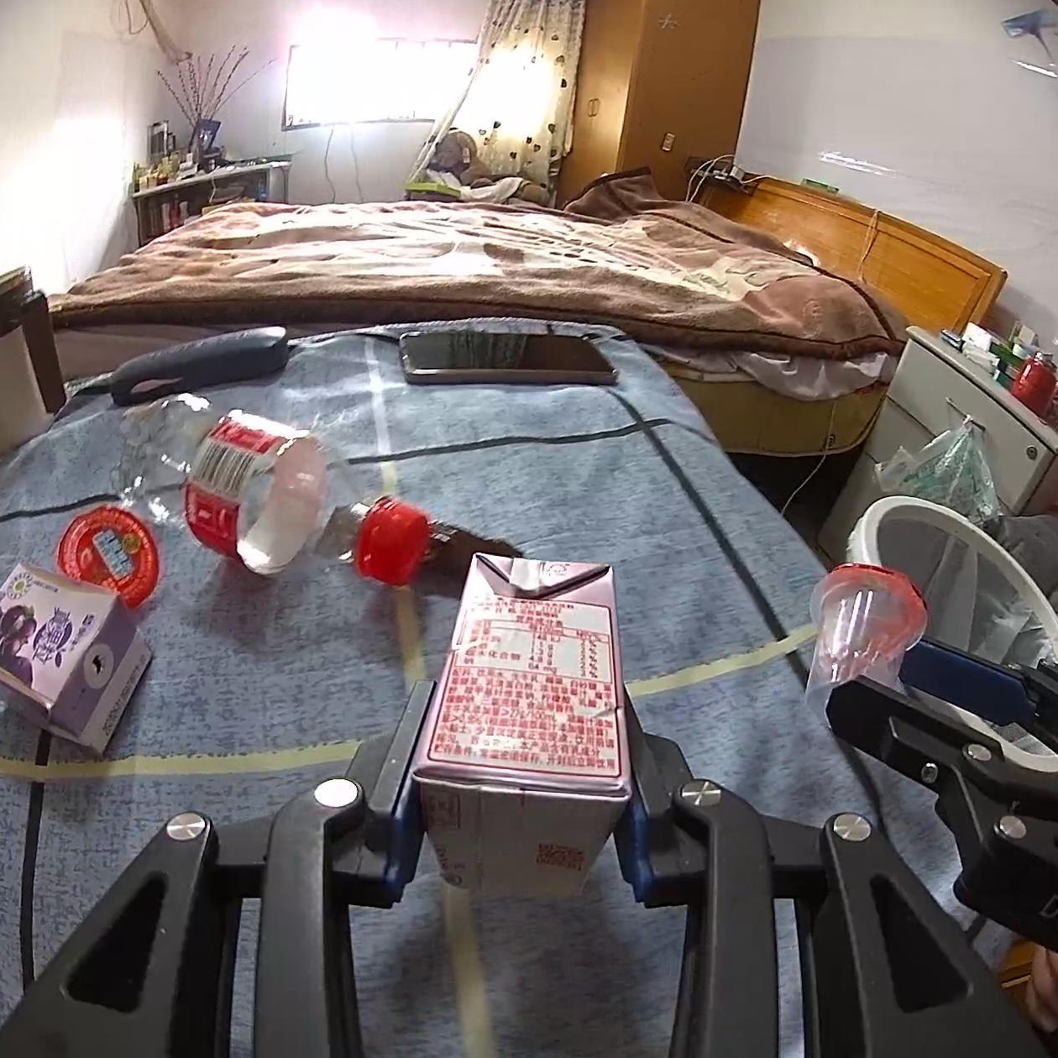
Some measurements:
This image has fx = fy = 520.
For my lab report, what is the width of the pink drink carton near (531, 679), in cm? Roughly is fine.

It measures about 4 centimeters.

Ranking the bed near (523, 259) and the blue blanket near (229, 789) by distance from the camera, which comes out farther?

I'd go with the bed.

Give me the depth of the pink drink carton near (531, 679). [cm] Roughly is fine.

It's roughly 10 centimeters from the lens.

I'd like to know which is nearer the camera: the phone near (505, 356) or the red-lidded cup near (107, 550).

It's the red-lidded cup.

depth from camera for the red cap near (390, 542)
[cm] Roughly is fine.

Around 18 centimeters.

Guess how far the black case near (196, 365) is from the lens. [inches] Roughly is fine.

12 inches from the camera.

